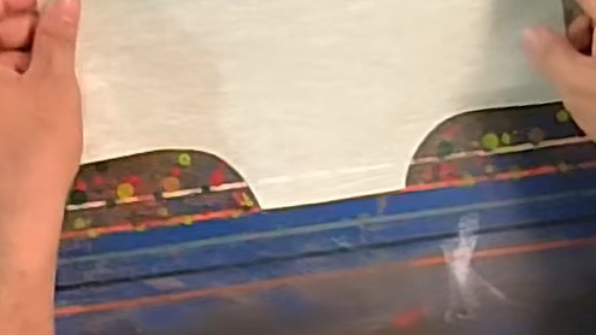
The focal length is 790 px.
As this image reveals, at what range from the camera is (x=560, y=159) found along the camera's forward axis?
488mm

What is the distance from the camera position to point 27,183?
425 millimetres

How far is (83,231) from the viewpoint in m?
0.489

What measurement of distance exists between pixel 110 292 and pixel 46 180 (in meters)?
0.092

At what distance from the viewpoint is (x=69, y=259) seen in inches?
19.14

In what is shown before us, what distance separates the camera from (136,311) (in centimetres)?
49.0

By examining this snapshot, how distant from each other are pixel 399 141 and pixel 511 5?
107 millimetres

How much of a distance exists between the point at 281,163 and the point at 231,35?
8.4 centimetres

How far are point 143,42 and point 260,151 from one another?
9.6cm

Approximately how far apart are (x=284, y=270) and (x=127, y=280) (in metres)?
0.097

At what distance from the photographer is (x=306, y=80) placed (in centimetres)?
49.4

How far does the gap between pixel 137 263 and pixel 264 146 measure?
106 mm

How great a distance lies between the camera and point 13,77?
441 mm

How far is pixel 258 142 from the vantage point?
19.39 inches

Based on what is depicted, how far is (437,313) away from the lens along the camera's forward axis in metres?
0.489

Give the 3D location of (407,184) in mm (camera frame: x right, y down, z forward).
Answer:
(68, 11, 487)

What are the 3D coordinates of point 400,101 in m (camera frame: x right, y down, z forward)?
(0.064, -0.041, 0.493)

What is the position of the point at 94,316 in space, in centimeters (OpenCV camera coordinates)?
(-12.5, 9.1, 48.9)
